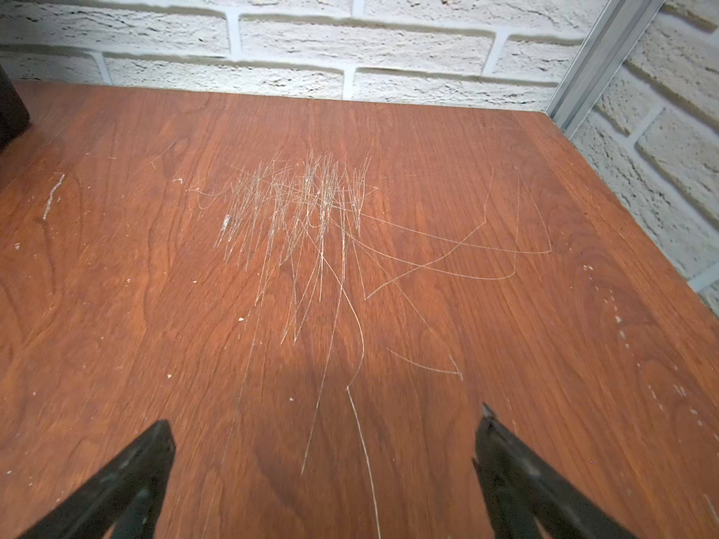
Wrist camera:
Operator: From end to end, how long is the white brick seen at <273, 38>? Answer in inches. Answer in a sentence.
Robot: The physical length of the white brick seen at <273, 38> comes to roughly 10.8 in.
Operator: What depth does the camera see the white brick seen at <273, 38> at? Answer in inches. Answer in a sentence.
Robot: Relative to the camera, the white brick seen at <273, 38> sits at a depth of 13.2 in.
